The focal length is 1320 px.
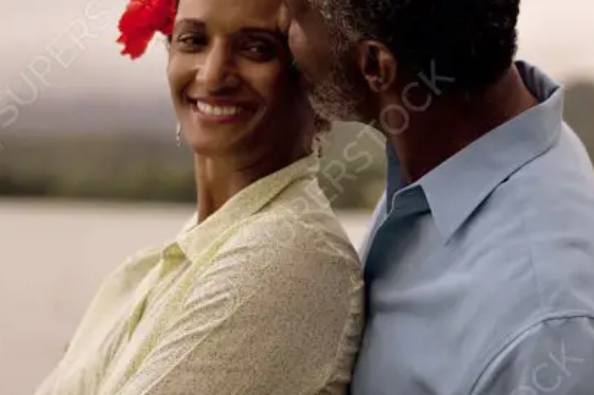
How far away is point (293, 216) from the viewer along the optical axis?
1.37 meters

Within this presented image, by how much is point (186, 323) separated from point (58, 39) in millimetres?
2982

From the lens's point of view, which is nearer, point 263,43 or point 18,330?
point 263,43

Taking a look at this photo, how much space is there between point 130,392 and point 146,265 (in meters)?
0.33

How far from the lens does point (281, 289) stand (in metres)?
1.29

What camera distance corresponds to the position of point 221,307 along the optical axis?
1.27 meters

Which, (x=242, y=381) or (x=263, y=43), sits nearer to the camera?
(x=242, y=381)

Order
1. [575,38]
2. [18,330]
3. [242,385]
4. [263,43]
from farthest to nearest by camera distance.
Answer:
[18,330]
[575,38]
[263,43]
[242,385]

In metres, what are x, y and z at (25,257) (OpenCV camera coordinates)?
(-1.49, 0.33, 7.54)

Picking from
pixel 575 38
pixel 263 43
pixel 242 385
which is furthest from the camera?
pixel 575 38

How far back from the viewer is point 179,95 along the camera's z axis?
5.04 ft

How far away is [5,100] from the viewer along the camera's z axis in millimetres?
3648

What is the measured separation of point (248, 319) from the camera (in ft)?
4.15

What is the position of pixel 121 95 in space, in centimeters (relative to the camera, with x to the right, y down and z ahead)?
(-63, -37, 493)

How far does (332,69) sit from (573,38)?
5.43 metres

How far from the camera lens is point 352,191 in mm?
4142

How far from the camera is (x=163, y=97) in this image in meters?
4.08

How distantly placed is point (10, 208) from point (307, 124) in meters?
5.21

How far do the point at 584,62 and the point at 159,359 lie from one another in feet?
18.0

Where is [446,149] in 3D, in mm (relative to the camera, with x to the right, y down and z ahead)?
(151, -49, 1331)

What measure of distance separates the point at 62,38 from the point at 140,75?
2.67 feet

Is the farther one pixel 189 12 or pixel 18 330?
pixel 18 330

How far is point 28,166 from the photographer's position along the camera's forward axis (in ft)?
18.4
